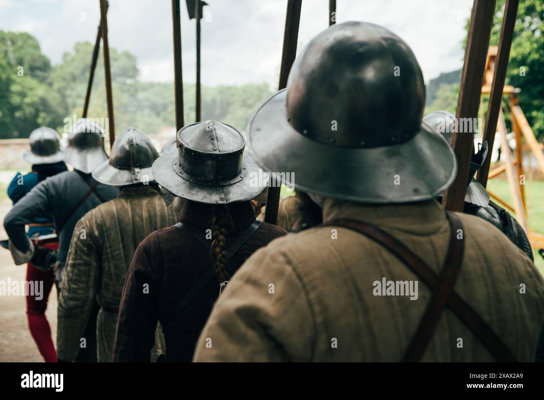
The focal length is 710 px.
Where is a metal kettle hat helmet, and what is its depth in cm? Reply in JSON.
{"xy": [352, 121], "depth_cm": 133.2}
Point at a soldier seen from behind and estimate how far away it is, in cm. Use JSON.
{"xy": [62, 210], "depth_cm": 313.8}
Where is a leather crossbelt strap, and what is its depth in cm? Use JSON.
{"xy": [438, 289], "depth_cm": 126.5}
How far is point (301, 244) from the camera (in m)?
1.256
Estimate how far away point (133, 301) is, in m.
1.829
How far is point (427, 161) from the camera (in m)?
1.389
